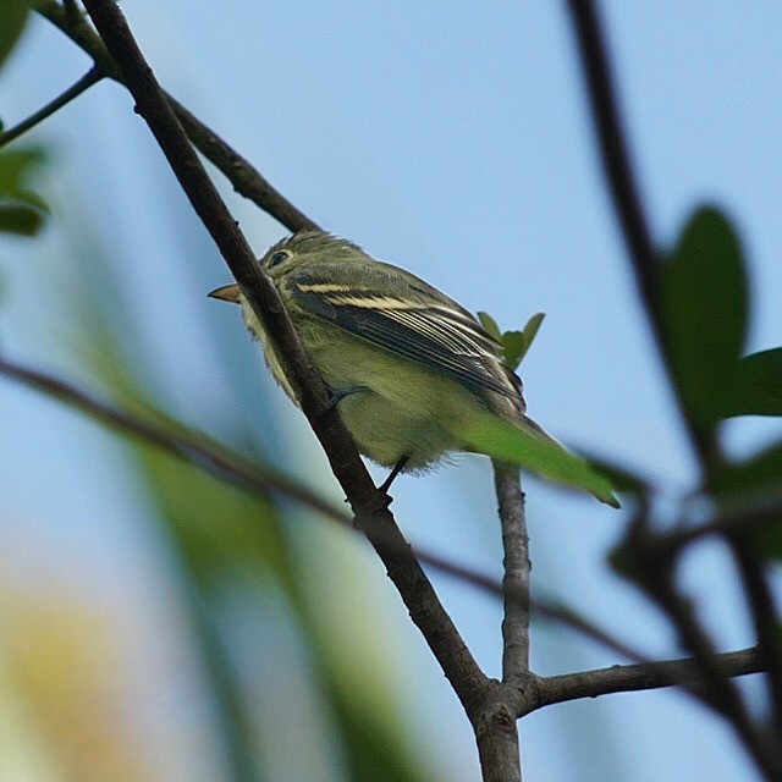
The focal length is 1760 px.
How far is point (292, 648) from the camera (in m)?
0.234
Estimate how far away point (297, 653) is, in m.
0.234
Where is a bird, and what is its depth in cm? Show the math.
Pixel: (389, 356)
Endpoints: (260, 260), (605, 499)
Span in pixels = sqrt((605 - 260)^2 + (499 - 260)^2) = 420 px
Actual span: about 11.5 cm
Distance from the camera = focal length * actual span / span in pixels = 1760 * 11.5 / 420 = 48.2 cm
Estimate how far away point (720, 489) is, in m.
0.187
